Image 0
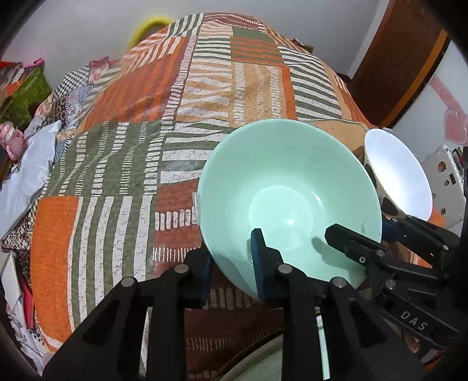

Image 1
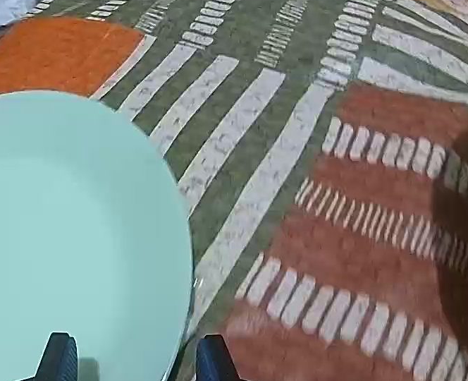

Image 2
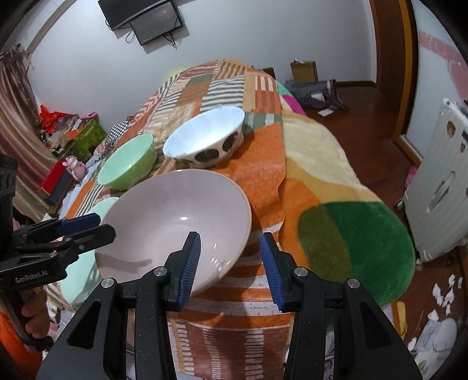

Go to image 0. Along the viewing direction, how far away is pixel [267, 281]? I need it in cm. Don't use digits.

seven centimetres

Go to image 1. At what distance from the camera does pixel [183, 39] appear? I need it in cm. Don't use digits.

twenty-one centimetres

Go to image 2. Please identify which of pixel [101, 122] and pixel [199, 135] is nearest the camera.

pixel [199, 135]

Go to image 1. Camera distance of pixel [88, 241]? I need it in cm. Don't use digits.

fourteen centimetres

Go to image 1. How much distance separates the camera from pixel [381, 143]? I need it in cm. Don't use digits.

sixteen centimetres

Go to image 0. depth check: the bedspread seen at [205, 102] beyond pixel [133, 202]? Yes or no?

yes

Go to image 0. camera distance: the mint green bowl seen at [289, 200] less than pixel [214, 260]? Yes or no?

no

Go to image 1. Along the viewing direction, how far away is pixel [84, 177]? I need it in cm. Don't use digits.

sixteen centimetres

